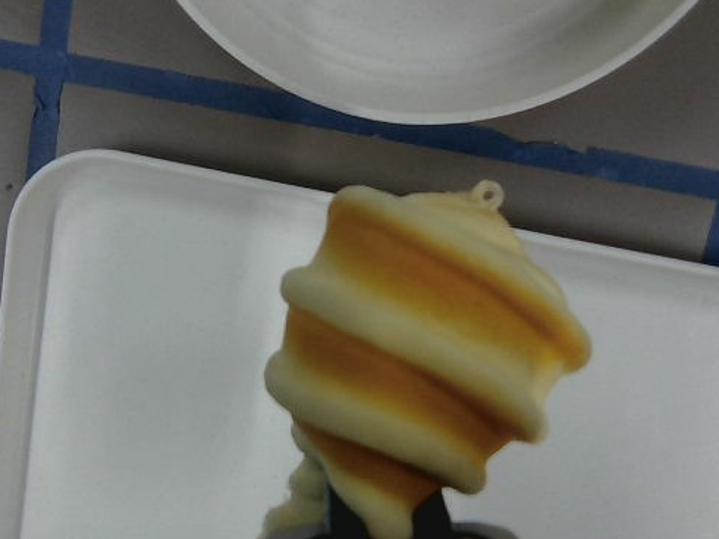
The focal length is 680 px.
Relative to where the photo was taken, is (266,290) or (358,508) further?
(266,290)

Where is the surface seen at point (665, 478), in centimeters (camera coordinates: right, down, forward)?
(11.1, 7.6, 25.6)

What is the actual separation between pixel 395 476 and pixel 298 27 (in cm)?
15.6

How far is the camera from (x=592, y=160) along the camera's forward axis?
0.779 ft

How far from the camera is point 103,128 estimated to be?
0.240m

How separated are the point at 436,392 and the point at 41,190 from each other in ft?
0.568

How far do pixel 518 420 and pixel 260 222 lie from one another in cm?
13.9

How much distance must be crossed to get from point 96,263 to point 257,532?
120mm

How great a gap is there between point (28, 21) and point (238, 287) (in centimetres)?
11.9

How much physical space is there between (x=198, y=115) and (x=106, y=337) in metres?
0.090

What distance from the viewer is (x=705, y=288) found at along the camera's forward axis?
9.52 inches

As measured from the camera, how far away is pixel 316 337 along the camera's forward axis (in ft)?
0.420

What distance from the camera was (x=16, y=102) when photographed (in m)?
0.238

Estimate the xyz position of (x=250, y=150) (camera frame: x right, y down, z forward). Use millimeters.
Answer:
(-39, -42, 240)

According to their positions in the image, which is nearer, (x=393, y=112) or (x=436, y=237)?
(x=436, y=237)

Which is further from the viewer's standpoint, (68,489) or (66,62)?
(68,489)

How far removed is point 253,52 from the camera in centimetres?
20.8

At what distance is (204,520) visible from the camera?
26.6cm

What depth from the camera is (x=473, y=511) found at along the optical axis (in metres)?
0.260

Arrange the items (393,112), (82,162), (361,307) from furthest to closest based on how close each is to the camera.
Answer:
(82,162) → (393,112) → (361,307)

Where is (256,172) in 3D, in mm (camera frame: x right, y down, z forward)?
(-37, -35, 242)

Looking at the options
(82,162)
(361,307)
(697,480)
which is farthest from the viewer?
(697,480)

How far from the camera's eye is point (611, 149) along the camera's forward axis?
0.236 metres
